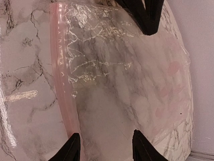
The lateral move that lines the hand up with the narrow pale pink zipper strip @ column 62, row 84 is 6.1 centimetres left.
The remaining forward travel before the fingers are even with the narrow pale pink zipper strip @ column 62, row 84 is 7.8 centimetres.
